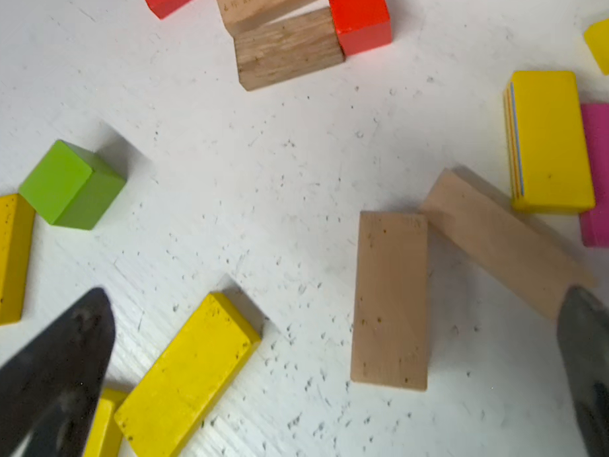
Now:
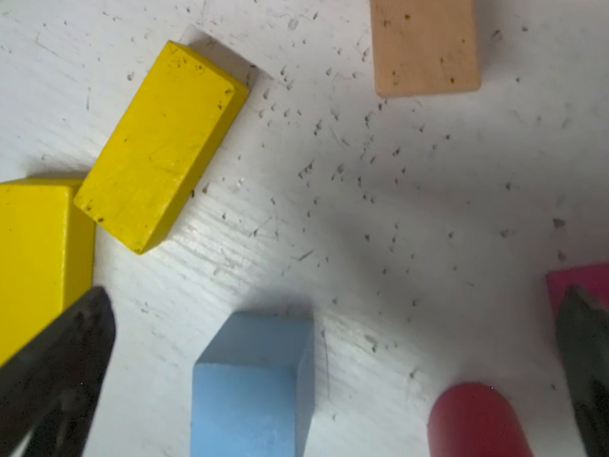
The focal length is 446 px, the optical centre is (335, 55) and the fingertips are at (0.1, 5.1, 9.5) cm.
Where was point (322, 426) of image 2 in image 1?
out of view
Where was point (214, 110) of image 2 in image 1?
[232, 358]
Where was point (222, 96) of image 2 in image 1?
[240, 348]
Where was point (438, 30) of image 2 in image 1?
[400, 336]
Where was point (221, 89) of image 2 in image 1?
[240, 342]
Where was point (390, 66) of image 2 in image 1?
[362, 358]
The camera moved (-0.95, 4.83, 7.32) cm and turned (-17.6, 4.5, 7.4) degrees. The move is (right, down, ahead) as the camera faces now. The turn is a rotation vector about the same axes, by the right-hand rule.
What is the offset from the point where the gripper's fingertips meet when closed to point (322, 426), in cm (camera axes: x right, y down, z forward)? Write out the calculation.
Match in image 1: out of view, so can't triangulate
Depth ≈ 14.7 cm
Right of the camera ≈ -0.5 cm
Down from the camera ≈ 11.4 cm
From the fingertips = (right, down, depth) - fingertips = (-0.5, 11.4, 14.7) - (0.1, 5.1, 9.5) = (-0.6, 6.3, 5.2) cm
Would closing now pinch that exact spot? no
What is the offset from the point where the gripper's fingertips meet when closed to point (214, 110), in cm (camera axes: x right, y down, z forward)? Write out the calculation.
Match in image 1: (232, 358)
Lens distortion: small, but non-square pixels can throw off triangulation
Depth ≈ 14.7 cm
Right of the camera = (x - centre x) * depth / focal length = (214 - 335) * 14.7 / 446 = -4.0 cm
Down from the camera = (y - centre y) * depth / focal length = (110 - 55) * 14.7 / 446 = 1.8 cm
From the fingertips = (right, down, depth) - fingertips = (-4.0, 1.8, 14.7) - (0.1, 5.1, 9.5) = (-4.1, -3.3, 5.2) cm
Would closing now pinch that exact spot? no
